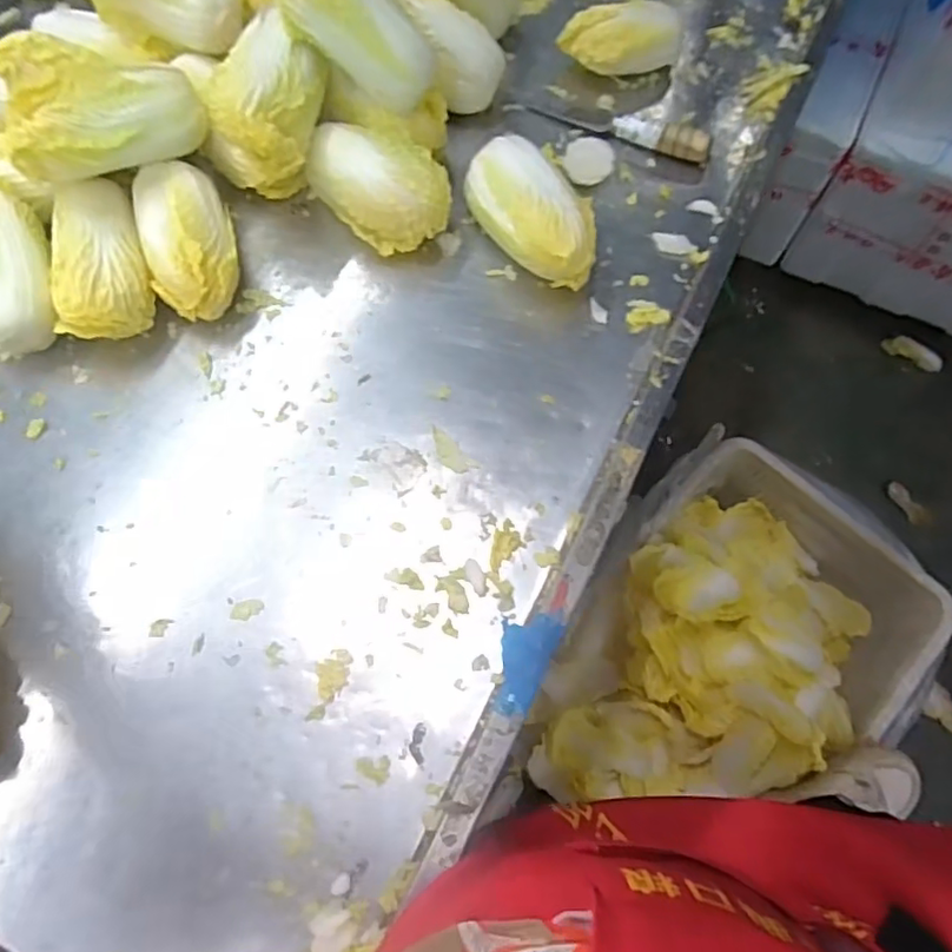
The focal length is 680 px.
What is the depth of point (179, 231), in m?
0.54
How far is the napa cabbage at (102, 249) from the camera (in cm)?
56.6
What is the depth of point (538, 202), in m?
0.56
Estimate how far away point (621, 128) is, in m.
0.64
